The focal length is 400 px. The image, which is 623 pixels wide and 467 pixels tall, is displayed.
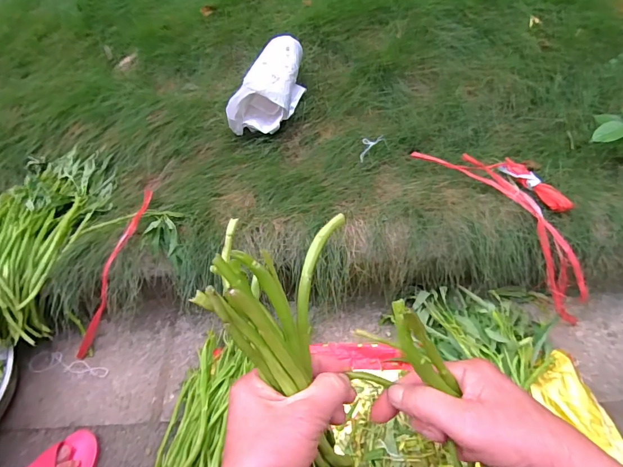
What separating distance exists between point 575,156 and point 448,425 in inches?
34.15

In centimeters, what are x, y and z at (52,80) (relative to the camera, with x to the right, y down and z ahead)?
(-79.9, -47.2, 123.2)

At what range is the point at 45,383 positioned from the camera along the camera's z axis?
832 millimetres

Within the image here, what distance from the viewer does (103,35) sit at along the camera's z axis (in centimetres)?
134.9

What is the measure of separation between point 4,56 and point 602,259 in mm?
1750

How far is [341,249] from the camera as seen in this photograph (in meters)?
0.765

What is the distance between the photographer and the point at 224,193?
0.933 m

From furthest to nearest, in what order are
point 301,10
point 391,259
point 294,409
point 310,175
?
point 301,10 > point 310,175 > point 391,259 > point 294,409

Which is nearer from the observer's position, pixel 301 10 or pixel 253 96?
pixel 253 96

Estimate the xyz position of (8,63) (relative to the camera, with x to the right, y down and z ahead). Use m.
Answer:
(-0.972, -0.546, 1.285)

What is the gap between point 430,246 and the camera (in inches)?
29.79

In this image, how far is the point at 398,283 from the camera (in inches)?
31.67

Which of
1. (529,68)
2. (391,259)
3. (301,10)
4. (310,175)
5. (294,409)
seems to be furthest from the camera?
(301,10)

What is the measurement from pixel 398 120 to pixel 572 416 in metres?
0.740

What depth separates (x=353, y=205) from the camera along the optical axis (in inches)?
34.34

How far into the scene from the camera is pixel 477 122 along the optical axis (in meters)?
0.988

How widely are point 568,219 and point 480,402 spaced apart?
2.049 feet

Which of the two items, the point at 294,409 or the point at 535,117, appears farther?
the point at 535,117

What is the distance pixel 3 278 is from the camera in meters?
0.750

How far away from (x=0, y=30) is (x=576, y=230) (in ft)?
5.939

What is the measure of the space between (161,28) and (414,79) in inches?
31.71

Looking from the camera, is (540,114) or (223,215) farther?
(540,114)

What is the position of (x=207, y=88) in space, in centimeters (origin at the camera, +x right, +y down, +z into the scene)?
(-30.6, -42.7, 117.5)
